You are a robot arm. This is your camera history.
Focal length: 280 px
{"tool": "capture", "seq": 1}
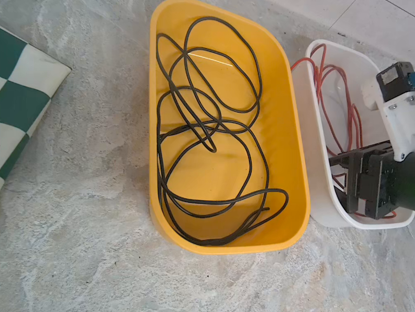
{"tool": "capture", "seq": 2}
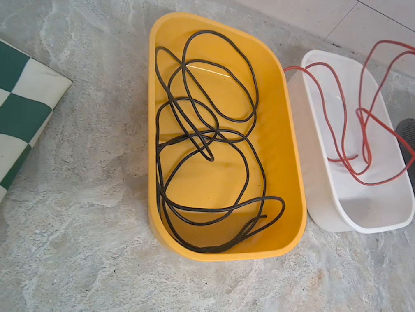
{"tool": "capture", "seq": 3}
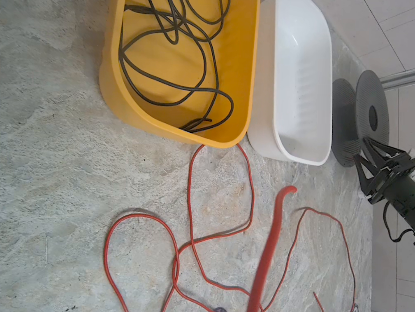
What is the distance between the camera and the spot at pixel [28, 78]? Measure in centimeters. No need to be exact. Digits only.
25
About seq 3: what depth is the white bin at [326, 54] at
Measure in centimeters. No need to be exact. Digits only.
49
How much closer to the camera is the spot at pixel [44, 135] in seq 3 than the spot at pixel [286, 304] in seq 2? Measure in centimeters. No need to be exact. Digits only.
5
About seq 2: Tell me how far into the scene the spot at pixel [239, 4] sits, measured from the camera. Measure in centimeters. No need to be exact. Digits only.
49
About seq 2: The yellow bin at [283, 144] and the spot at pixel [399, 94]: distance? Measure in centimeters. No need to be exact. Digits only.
43
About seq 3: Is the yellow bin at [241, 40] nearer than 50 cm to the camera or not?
yes
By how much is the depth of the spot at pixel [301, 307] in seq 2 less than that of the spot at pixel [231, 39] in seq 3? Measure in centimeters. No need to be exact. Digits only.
6
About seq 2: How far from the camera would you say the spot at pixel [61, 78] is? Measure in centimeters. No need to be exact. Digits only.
28
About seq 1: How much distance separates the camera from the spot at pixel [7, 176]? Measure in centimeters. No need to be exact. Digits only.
23
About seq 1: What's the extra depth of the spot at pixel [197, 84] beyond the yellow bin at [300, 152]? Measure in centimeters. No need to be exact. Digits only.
5
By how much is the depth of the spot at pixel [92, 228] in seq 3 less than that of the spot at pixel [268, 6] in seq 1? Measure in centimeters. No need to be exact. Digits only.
19
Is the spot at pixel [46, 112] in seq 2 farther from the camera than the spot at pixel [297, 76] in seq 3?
no
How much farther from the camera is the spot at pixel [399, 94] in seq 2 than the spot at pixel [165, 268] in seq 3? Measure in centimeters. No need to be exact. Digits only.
26
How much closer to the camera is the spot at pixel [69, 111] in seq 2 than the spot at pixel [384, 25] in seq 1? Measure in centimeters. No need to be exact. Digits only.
24
